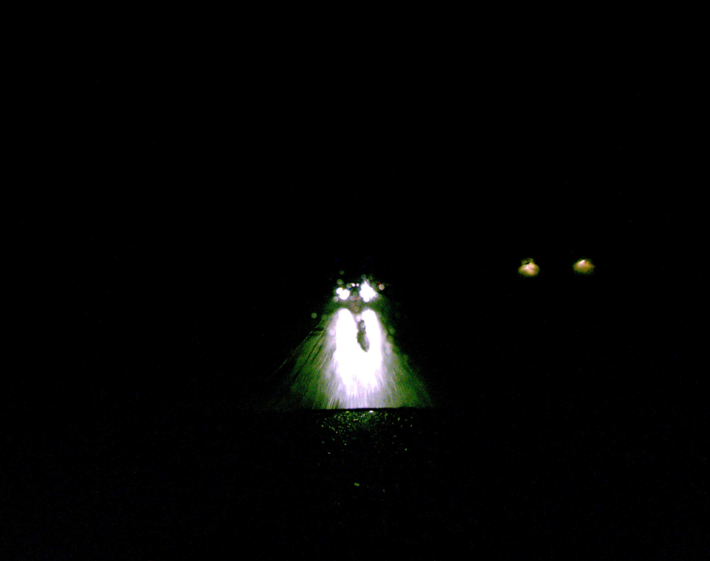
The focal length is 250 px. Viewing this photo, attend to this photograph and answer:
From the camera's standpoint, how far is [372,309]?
14662 mm

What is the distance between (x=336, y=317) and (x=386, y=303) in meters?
7.21

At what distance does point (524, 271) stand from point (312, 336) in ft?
255

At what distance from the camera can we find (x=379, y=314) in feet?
40.9

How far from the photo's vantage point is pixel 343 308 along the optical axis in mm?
15559

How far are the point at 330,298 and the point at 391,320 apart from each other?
49.9ft

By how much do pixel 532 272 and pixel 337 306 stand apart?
238 ft

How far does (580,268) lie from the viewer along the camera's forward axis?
68.6m

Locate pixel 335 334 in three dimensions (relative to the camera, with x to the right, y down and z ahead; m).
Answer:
(-0.69, 1.67, 8.17)

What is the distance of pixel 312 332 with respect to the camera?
8.59 m

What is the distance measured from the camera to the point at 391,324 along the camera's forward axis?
9.57 metres

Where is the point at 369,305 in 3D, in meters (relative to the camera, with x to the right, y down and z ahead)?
(0.91, 1.53, 16.98)

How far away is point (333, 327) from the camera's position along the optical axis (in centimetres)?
937

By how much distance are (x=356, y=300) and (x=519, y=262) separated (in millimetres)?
70161

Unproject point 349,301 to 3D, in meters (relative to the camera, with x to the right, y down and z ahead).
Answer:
(-0.42, 1.13, 15.78)

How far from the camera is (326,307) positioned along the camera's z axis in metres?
16.7

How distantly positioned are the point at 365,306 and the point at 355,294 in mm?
989

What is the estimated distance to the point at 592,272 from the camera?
6855 cm
